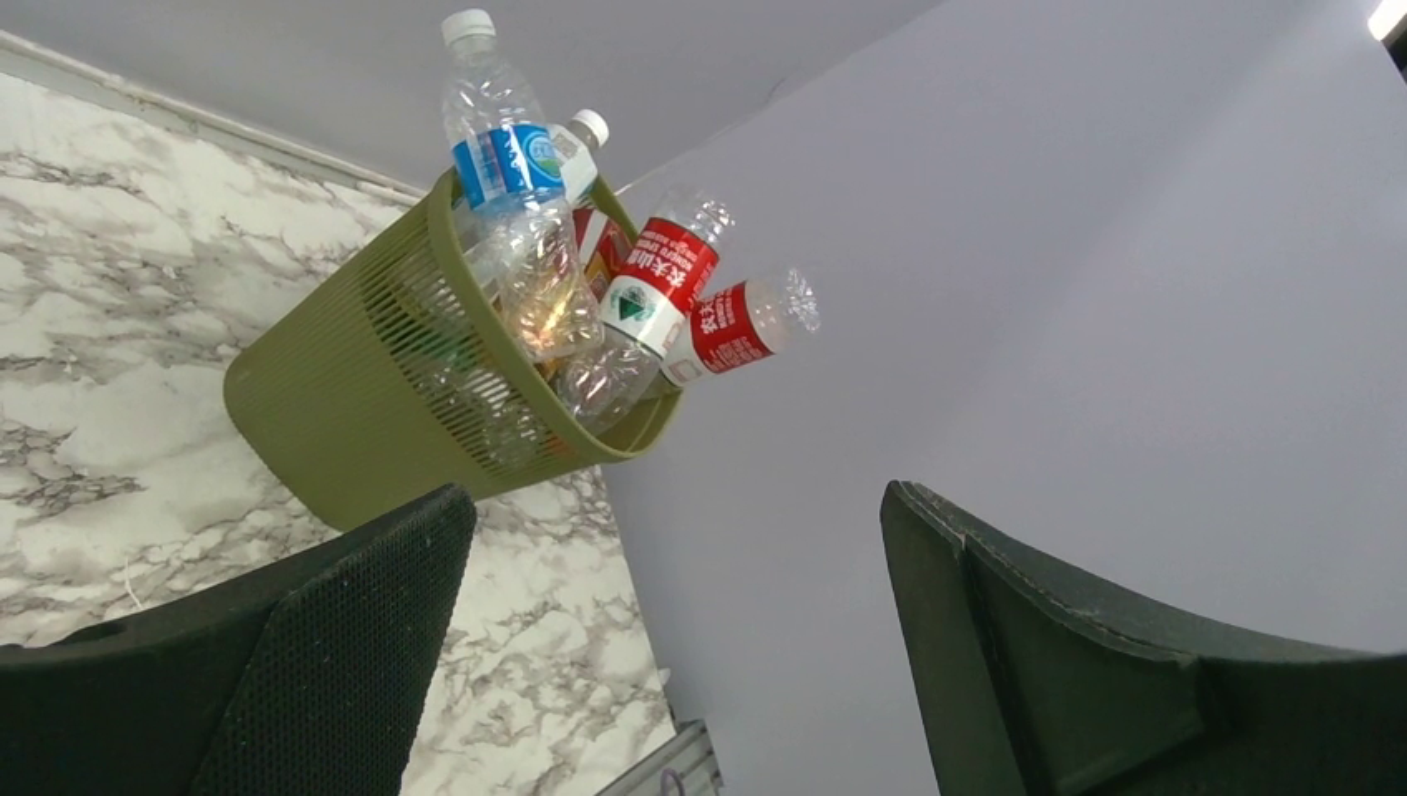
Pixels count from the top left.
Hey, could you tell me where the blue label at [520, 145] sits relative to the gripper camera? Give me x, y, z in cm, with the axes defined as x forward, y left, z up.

(43.7, 11.6, 16.0)

